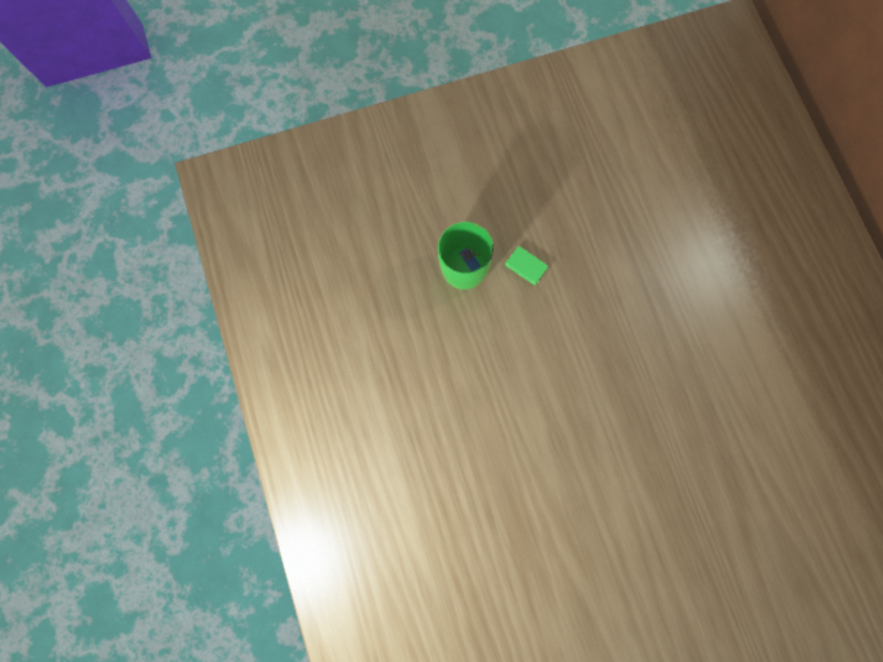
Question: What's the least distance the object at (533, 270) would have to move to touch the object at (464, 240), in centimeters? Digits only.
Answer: 2.5

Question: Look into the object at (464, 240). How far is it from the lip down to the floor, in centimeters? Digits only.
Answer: 7.5

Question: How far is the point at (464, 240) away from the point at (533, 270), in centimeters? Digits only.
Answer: 10.4

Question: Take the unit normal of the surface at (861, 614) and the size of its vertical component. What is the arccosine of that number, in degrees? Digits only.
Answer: 0

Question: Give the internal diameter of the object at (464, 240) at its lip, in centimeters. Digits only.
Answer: 6.8

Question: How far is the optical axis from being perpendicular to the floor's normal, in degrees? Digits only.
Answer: 76

